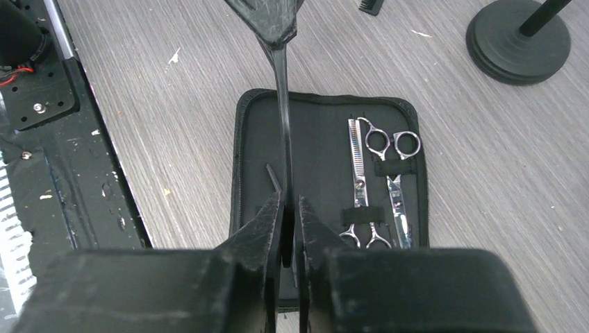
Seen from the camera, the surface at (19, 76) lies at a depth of 33.5 cm.
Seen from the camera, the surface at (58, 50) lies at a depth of 34.6 cm.
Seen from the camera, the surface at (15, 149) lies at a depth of 31.6 cm.
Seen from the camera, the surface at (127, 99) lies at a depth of 33.6 cm.
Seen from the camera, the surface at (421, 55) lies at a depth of 34.9 cm.
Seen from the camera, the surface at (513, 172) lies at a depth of 31.5 cm.
